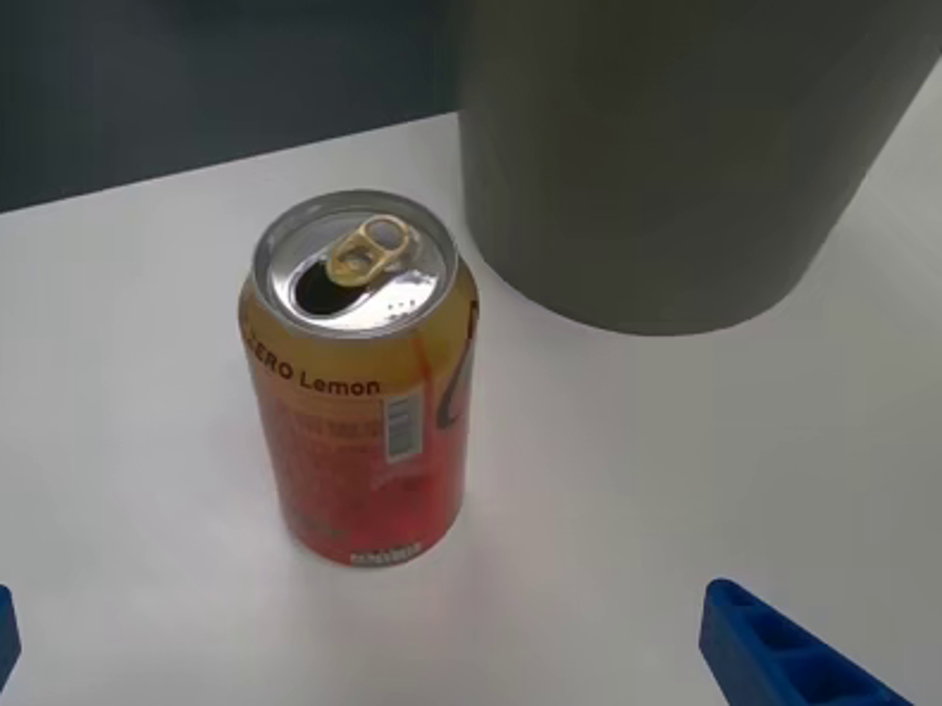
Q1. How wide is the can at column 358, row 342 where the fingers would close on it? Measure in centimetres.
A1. Probably around 5.9 cm.

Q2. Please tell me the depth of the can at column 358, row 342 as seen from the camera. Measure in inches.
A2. 9.1 in, roughly.

